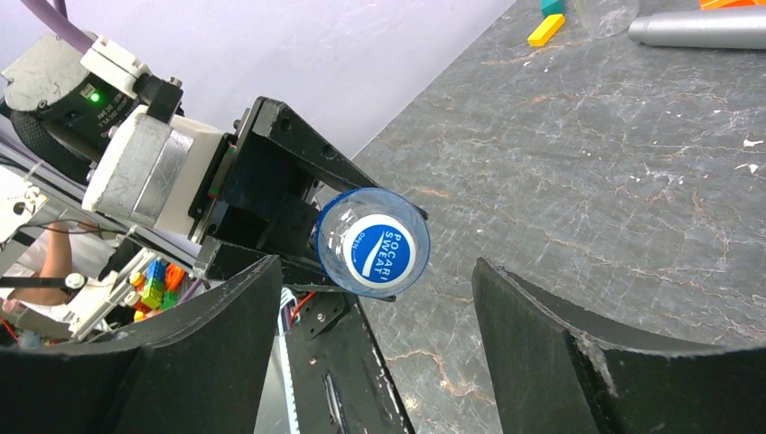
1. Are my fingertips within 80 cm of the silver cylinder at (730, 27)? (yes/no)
Yes.
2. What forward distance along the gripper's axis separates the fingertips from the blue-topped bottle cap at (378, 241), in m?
0.012 m.
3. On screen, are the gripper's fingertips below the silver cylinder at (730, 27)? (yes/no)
Yes.
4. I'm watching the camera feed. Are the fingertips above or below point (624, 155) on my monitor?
Below.
